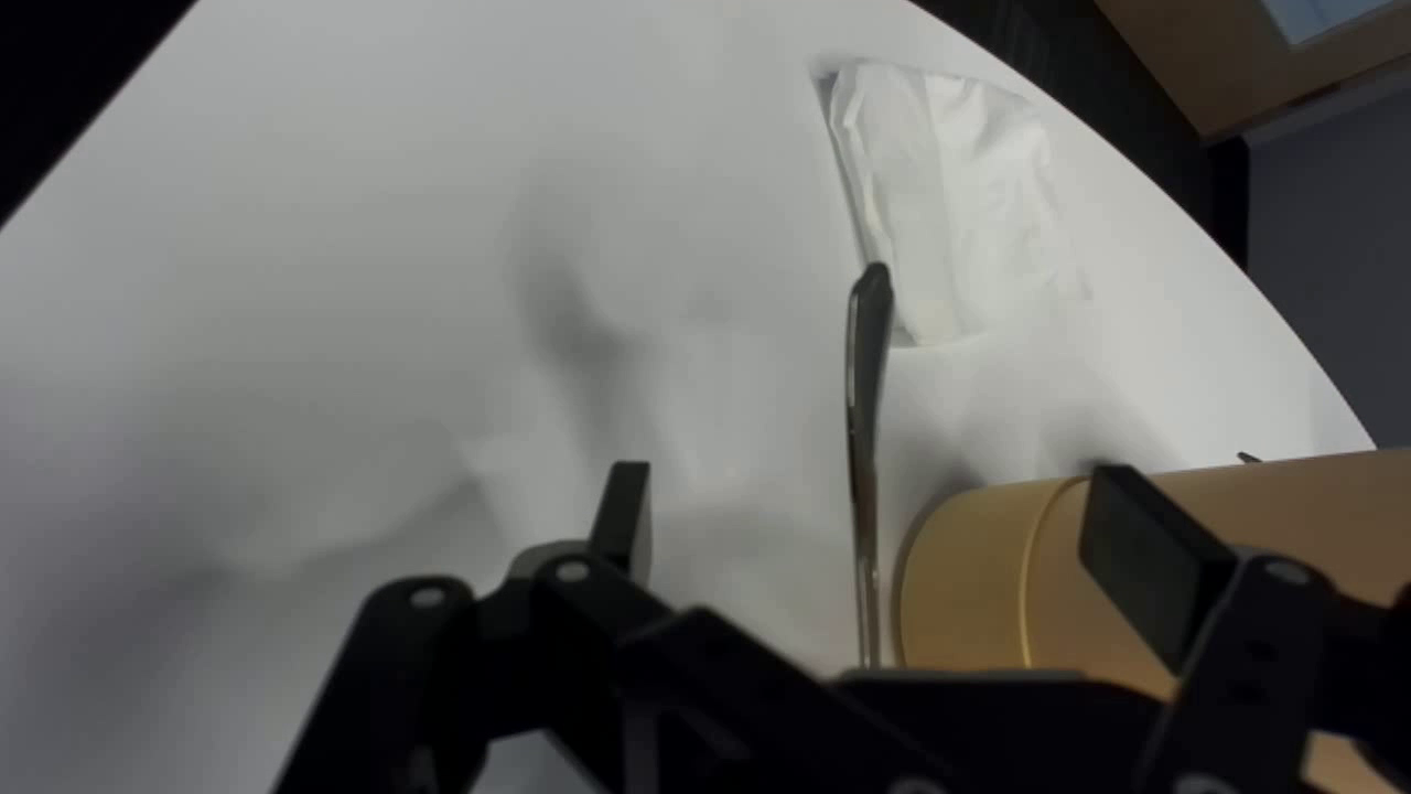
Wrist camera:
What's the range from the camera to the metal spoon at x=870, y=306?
About 0.161 m.
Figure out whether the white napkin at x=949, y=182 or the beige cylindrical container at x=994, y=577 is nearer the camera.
The beige cylindrical container.
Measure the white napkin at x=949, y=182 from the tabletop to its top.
About 0.022 m.
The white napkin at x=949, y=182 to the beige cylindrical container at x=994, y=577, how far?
About 0.156 m.
